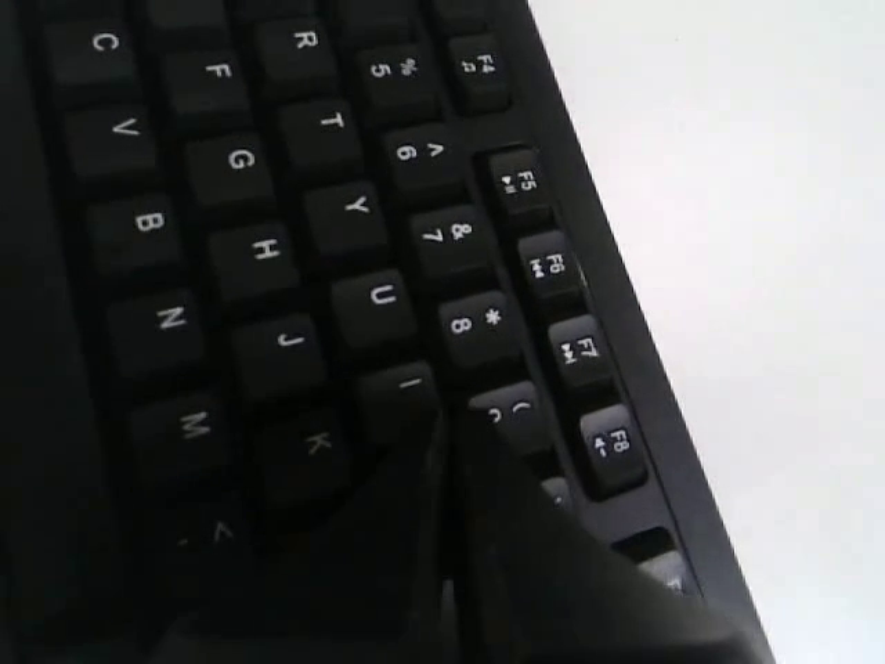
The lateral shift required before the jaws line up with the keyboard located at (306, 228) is 3 centimetres to the left.
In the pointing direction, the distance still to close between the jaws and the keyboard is 3 centimetres.
